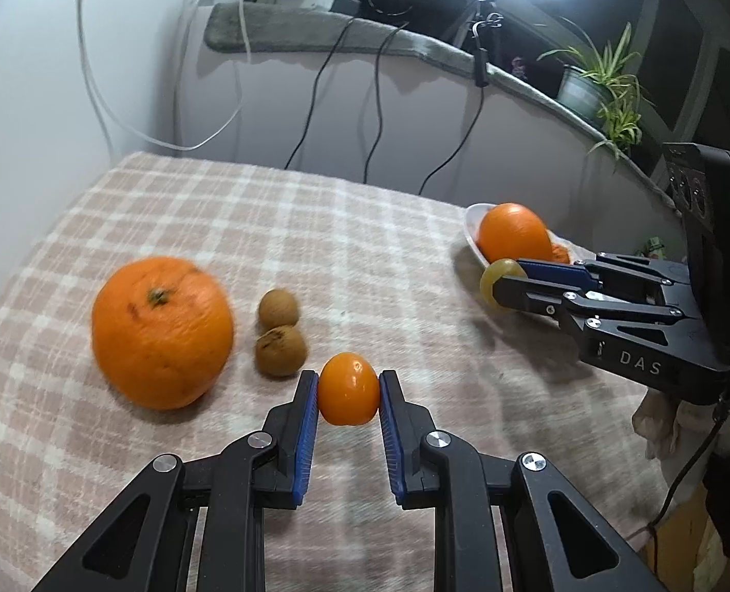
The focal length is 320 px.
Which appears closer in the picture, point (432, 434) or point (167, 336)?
point (432, 434)

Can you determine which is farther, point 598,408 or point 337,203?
point 337,203

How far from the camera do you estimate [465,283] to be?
261 millimetres

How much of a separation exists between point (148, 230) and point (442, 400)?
0.796 feet

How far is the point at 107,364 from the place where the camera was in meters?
0.095

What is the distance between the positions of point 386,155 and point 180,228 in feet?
1.251

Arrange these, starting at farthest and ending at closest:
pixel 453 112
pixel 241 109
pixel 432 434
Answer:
pixel 453 112
pixel 241 109
pixel 432 434

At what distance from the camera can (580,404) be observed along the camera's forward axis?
19.6cm

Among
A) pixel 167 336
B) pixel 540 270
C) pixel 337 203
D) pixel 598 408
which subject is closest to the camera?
pixel 167 336

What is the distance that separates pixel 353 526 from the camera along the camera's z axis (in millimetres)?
112

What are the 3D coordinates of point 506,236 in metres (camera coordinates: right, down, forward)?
(0.115, -0.048, 0.235)

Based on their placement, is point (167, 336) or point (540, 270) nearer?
point (167, 336)

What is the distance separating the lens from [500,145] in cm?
48.4

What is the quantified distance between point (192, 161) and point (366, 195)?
7.64 inches

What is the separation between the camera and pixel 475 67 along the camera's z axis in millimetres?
369

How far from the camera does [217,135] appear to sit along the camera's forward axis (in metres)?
0.426

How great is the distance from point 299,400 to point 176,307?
0.062 meters

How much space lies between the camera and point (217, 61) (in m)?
0.334

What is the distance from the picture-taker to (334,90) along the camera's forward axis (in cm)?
40.2

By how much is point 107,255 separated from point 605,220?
92.6 centimetres

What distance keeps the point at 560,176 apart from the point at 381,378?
0.639 m

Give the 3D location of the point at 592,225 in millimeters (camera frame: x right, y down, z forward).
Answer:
(570, -175, 625)

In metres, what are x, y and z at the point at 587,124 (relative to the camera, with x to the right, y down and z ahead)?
(0.445, -0.337, 0.439)
